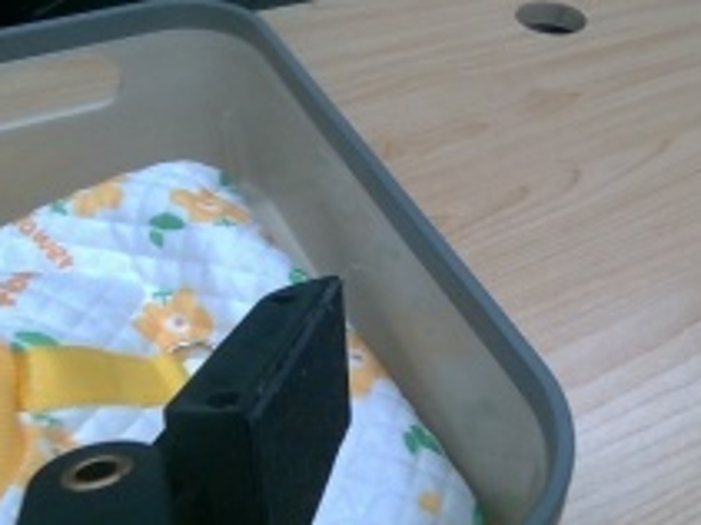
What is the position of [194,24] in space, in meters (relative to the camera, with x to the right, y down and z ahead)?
(-0.062, -0.097, 0.312)

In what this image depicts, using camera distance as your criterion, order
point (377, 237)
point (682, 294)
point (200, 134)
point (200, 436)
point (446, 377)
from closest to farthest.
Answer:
1. point (200, 436)
2. point (446, 377)
3. point (377, 237)
4. point (682, 294)
5. point (200, 134)

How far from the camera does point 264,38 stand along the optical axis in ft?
0.959

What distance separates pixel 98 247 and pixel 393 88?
0.675ft

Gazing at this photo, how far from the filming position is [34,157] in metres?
0.322

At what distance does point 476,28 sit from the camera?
47.2 centimetres

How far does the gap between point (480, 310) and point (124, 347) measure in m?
0.125

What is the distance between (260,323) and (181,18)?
9.84 inches

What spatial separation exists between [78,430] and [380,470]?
0.088m

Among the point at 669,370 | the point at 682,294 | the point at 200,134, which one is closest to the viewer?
the point at 669,370

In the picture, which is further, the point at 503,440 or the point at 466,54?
the point at 466,54

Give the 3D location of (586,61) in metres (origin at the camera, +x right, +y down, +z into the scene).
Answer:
(0.149, -0.128, 0.442)

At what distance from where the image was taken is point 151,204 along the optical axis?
0.286 metres

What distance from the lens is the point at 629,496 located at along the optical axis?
236 mm

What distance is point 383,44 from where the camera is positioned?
1.501 feet

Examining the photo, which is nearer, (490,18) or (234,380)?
(234,380)

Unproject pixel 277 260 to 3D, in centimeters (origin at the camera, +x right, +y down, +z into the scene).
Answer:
(-2.5, 0.0, 27.3)

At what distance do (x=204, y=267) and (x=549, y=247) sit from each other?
15.3 centimetres

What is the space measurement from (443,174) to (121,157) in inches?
5.82

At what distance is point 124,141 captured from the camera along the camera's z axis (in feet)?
1.086

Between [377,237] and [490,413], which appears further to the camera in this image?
[377,237]

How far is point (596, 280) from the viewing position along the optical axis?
0.308m

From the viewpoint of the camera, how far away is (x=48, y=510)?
0.066m
